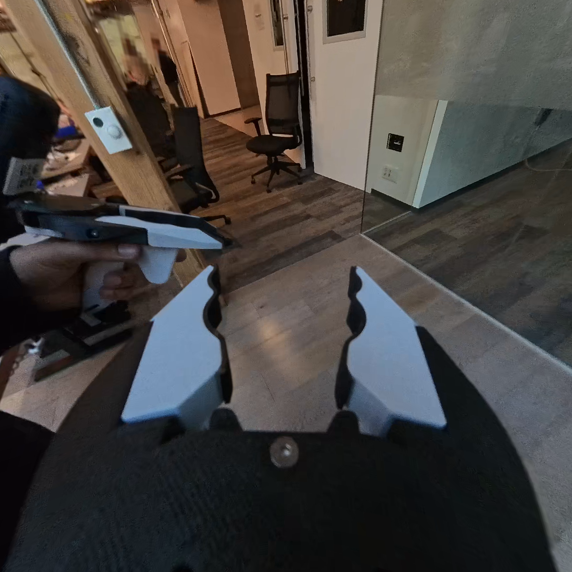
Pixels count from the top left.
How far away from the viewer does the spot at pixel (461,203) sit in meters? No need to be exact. 2.1
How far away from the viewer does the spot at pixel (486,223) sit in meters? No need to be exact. 1.9
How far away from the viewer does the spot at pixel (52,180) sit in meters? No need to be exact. 2.0
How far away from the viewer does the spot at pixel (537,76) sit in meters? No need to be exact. 0.8
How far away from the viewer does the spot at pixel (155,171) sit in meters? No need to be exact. 1.0
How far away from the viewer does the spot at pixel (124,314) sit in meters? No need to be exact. 1.7
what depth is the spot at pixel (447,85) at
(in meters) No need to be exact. 1.0
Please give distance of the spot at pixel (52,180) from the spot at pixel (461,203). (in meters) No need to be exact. 3.5
